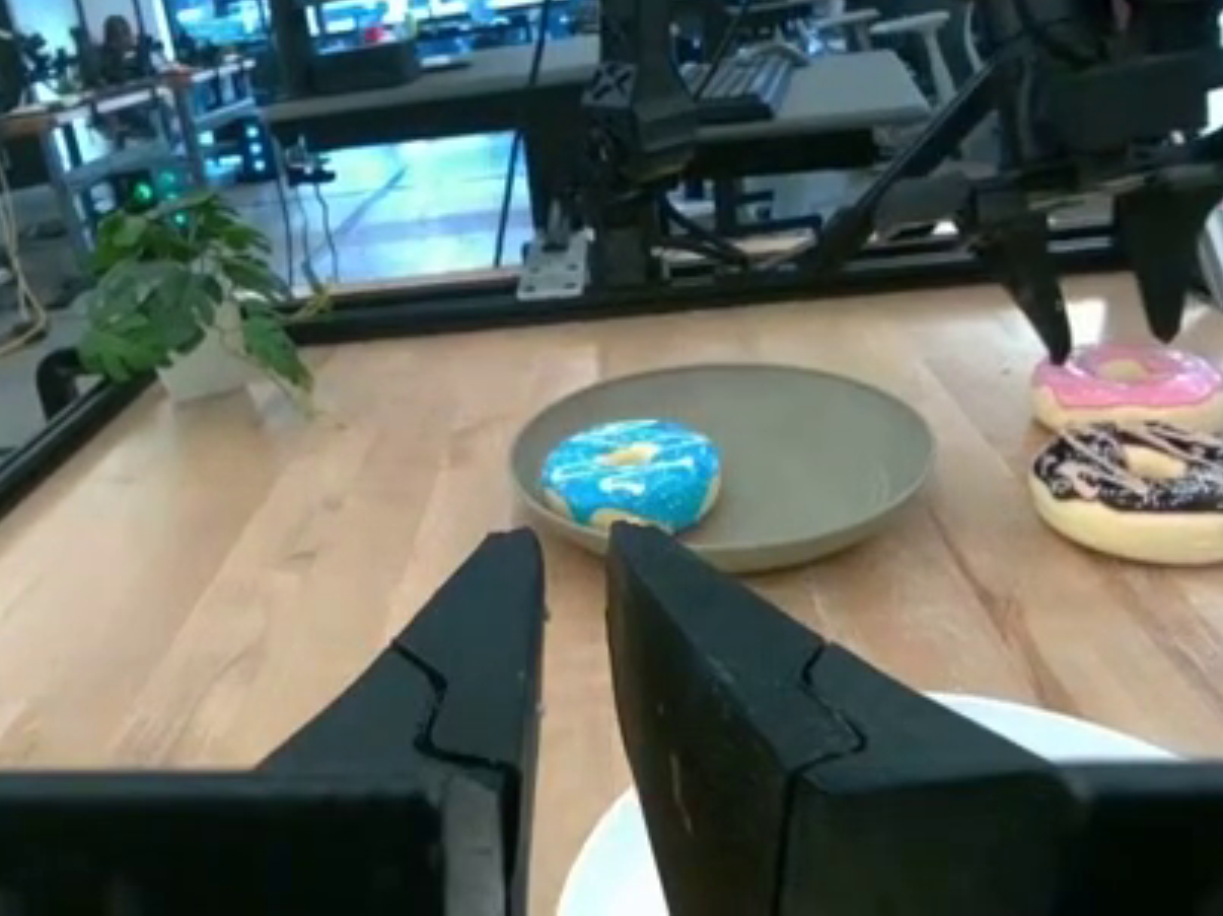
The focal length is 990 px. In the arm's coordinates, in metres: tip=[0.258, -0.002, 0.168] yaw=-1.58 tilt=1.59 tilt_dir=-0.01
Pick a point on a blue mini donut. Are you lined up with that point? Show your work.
Blue mini donut: at (634, 473)
Spot straight below the gripper: below the image
Error right in the image ≈ 0.047 m
Error up in the image ≈ 0.307 m
Image right, in the arm's axes = (cos(yaw), sin(yaw)) = (cos(-1.58), sin(-1.58)) = (-0.009, -1.000)
Image up, in the arm's axes = (-sin(yaw), cos(yaw)) = (1.000, -0.009)
Move = error right · image right + error up · image up = 0.047 · (-0.009, -1.000) + 0.307 · (1.000, -0.009) = (0.307, -0.050) m
New position = tip + move = (0.258, -0.002) + (0.307, -0.050) = (0.565, -0.052) m
Length of the move = √(0.307² + (-0.050)²) = 0.311 m
Lined up (within 0.02 m)? 0.311 ≥ 0.02, so no
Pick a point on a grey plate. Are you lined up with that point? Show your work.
Grey plate: at (822, 442)
Spot straight below the gripper: below the image
Error right in the image ≈ 0.147 m
Error up in the image ≈ 0.354 m
Image right, in the arm's axes = (cos(yaw), sin(yaw)) = (cos(-1.58), sin(-1.58)) = (-0.009, -1.000)
Image up, in the arm's axes = (-sin(yaw), cos(yaw)) = (1.000, -0.009)
Move = error right · image right + error up · image up = 0.147 · (-0.009, -1.000) + 0.354 · (1.000, -0.009) = (0.353, -0.150) m
New position = tip + move = (0.258, -0.002) + (0.353, -0.150) = (0.611, -0.152) m
Length of the move = √(0.353² + (-0.150)²) = 0.384 m
Lined up (within 0.02 m)? 0.384 ≥ 0.02, so no
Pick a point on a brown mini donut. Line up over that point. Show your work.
Brown mini donut: at (1148, 491)
Spot straight below the gripper: below the image
Error right in the image ≈ 0.238 m
Error up in the image ≈ 0.247 m
Image right, in the arm's axes = (cos(yaw), sin(yaw)) = (cos(-1.58), sin(-1.58)) = (-0.009, -1.000)
Image up, in the arm's axes = (-sin(yaw), cos(yaw)) = (1.000, -0.009)
Move = error right · image right + error up · image up = 0.238 · (-0.009, -1.000) + 0.247 · (1.000, -0.009) = (0.245, -0.240) m
New position = tip + move = (0.258, -0.002) + (0.245, -0.240) = (0.503, -0.242) m
Length of the move = √(0.245² + (-0.240)²) = 0.343 m
Lined up before moving (within 0.02 m)? 0.343 ≥ 0.02, so no
